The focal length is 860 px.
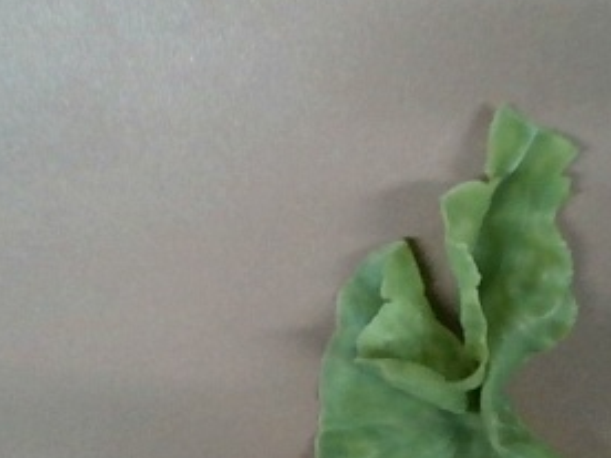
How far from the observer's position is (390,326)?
10.01 inches

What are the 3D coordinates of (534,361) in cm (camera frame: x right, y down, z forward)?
(7.1, 4.1, 25.8)

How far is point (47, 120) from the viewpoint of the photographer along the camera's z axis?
0.26 meters

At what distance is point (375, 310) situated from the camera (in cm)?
25.8

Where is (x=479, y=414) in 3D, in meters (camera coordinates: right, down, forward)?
(0.053, 0.057, 0.257)

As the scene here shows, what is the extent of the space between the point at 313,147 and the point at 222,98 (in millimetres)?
29

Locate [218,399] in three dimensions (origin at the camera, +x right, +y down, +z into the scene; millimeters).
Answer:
(-28, 55, 272)

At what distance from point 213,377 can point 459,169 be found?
0.10 m

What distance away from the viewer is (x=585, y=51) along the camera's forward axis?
0.24 metres

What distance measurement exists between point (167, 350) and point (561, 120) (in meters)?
0.14

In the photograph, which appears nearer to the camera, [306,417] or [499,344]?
[499,344]

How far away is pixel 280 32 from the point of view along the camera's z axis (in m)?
0.25

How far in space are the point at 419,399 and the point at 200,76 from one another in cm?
11.5

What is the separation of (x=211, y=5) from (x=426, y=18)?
0.06 m

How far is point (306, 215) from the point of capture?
25.6cm

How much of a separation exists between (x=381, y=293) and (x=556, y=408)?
0.07m

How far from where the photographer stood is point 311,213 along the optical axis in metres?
0.26

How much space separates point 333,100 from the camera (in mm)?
249

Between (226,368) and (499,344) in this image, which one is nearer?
(499,344)

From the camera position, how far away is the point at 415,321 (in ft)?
0.83
